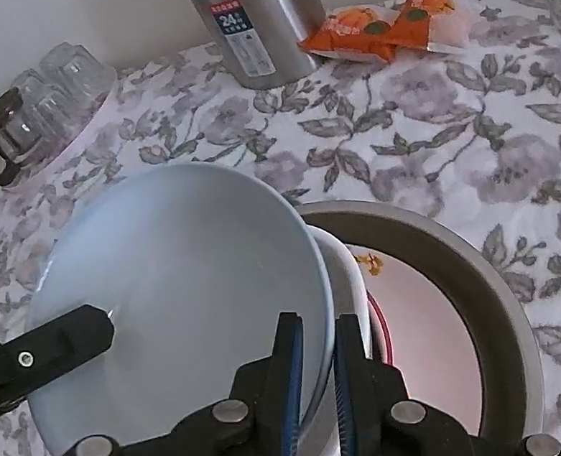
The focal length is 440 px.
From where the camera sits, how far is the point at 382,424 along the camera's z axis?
0.078 metres

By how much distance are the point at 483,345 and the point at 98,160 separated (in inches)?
20.27

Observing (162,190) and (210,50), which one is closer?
(162,190)

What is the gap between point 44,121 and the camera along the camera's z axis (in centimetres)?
57.4

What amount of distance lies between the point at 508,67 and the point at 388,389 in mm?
363

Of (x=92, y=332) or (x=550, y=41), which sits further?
(x=550, y=41)

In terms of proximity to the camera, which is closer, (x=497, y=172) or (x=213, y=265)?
(x=213, y=265)

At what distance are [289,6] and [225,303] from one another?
1.161 ft

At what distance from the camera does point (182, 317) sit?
165 millimetres

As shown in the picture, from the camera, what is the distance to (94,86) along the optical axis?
0.619 m

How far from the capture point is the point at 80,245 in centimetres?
15.9

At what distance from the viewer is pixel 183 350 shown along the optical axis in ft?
0.525

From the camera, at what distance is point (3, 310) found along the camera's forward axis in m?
0.457

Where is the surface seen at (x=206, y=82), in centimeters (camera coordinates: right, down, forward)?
(-9.7, -18.5, 54.2)

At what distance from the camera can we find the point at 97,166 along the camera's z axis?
0.540 m

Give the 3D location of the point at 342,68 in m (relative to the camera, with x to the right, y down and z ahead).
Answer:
(0.065, -0.169, 0.443)

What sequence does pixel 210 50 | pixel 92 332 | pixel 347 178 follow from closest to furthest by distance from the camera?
pixel 92 332 < pixel 347 178 < pixel 210 50

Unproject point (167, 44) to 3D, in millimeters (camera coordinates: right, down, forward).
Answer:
(-186, -293, 654)

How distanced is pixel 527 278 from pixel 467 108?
167 mm

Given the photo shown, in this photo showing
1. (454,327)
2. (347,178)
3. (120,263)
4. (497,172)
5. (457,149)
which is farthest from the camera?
(347,178)

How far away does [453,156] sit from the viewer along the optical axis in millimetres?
324

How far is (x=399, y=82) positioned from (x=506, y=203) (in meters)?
0.175

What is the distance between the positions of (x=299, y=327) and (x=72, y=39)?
764 mm
